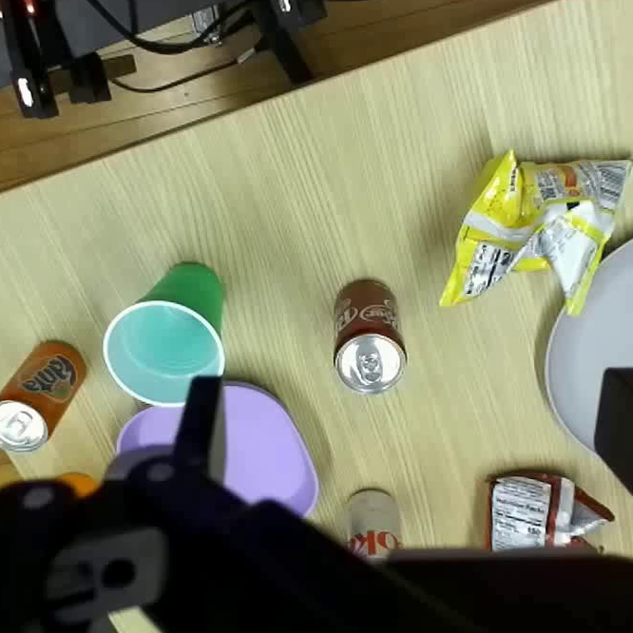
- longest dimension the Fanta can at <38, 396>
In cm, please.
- 11.4 centimetres.
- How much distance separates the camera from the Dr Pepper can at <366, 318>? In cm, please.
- 55.2 centimetres.
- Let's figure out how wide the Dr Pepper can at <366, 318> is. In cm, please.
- 5.1 centimetres.
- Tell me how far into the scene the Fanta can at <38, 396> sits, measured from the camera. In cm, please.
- 59.9 centimetres.
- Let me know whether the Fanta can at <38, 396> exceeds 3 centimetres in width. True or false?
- True.
